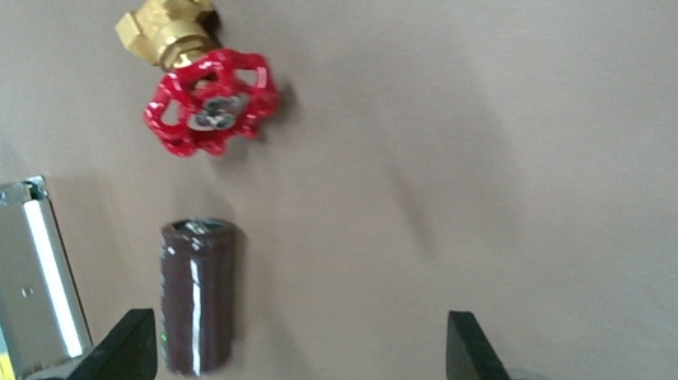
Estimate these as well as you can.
Compute the lateral displacement of the dark brown capacitor at [199, 295] from the center of the fingertips.
Answer: left 0.046 m
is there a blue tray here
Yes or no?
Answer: no
Forward distance along the tool axis, fingertips to the brass valve?
Answer: 0.015 m
